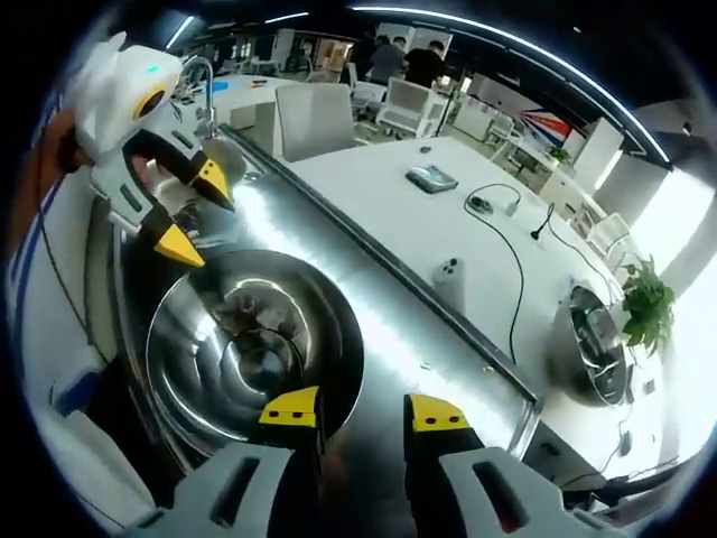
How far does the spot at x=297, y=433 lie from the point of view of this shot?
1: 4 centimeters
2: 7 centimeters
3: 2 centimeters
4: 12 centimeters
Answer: 2
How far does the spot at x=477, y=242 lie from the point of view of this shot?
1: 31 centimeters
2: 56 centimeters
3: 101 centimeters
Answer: 2
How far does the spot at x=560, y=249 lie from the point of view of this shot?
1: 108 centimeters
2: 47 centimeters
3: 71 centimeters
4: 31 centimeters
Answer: 3
